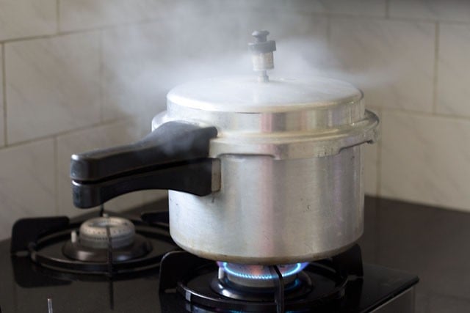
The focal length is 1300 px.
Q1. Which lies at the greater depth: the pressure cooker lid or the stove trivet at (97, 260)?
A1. stove trivet

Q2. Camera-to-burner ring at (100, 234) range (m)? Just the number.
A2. 1.7

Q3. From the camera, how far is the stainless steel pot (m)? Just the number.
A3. 1.4

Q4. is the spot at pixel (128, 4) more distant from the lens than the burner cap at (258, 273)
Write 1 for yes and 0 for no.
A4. 1

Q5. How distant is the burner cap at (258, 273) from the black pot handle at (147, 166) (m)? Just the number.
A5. 0.2

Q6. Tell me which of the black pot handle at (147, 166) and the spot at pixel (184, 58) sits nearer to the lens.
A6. black pot handle at (147, 166)

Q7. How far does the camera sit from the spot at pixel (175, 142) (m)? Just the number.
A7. 1.4

